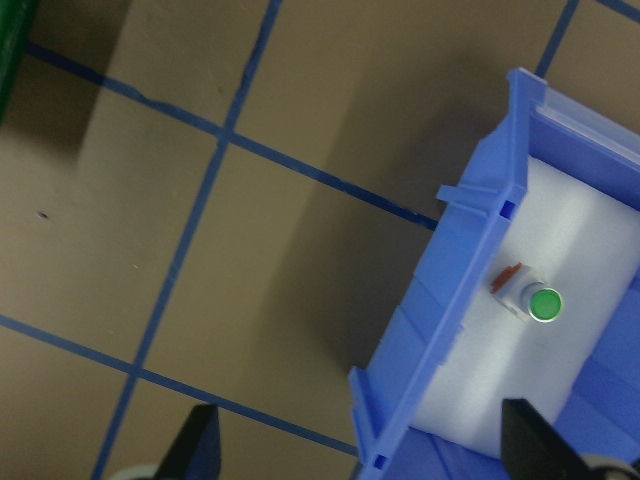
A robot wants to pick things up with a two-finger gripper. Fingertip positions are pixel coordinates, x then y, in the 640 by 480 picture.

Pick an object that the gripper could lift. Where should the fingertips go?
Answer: [[509, 321], [548, 263]]

